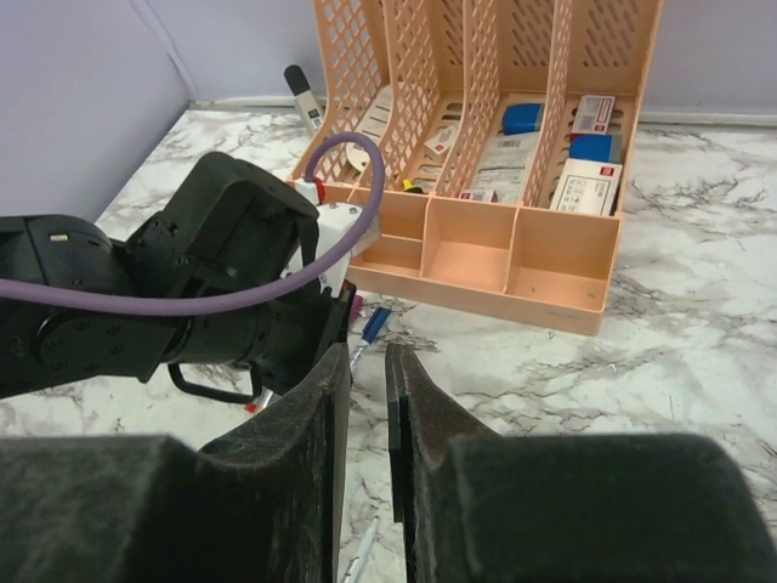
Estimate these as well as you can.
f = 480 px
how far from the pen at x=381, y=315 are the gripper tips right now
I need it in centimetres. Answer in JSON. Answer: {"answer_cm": 32.5}
